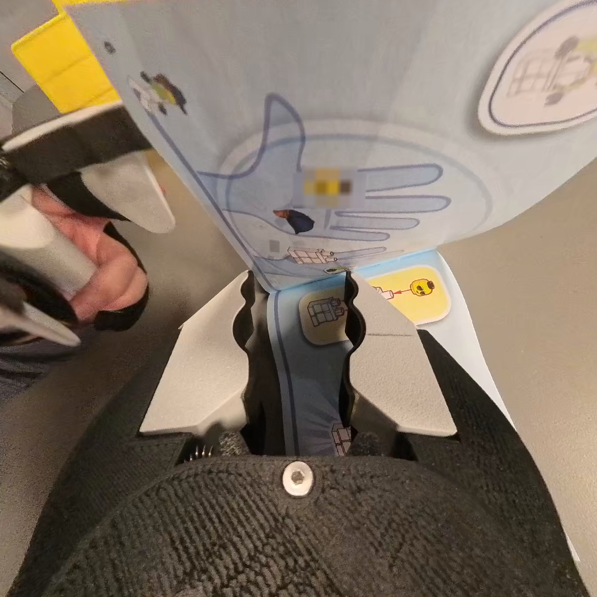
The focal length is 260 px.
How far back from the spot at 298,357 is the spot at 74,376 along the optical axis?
Roughly 0.045 m.

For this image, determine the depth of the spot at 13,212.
Roughly 0.113 m.

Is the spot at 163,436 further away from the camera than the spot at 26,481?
Nope.

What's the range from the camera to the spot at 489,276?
Roughly 0.139 m.

